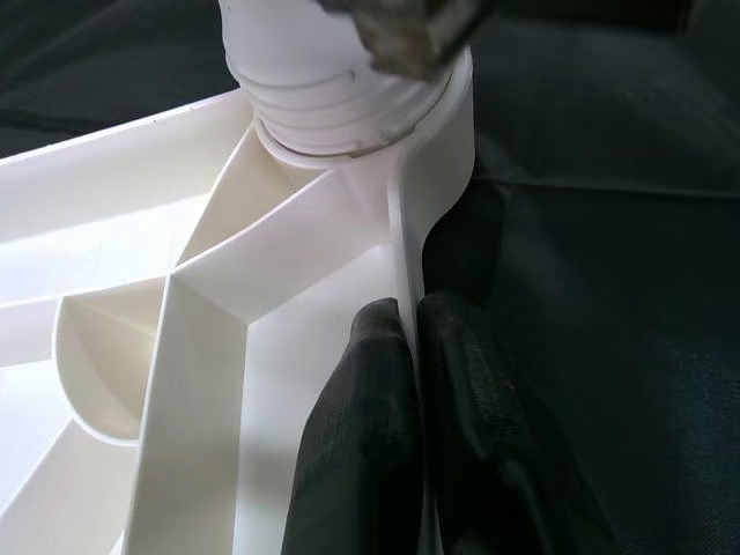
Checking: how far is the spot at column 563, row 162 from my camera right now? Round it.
14 cm.
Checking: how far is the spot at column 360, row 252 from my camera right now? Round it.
14 cm.
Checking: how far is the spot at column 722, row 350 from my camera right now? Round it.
10 cm.
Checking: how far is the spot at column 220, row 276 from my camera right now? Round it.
13 cm.
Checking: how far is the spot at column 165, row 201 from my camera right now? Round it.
19 cm.
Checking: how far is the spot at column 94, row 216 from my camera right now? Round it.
20 cm.
